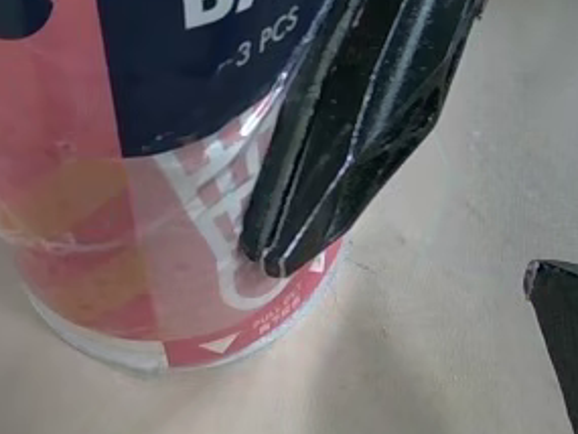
Question: How far is the point at (33, 432) from where the picture was taken? Use centimetres.
Answer: 12.4

Question: How far is the point at (59, 311) from where the picture was taken? Use centimetres.
Answer: 12.5

Question: How far is the point at (13, 78) from where the picture was taken? Use centimetres.
Answer: 8.2

Question: How far is the point at (246, 41) from where the picture was taken? Use centimetres.
Answer: 8.6

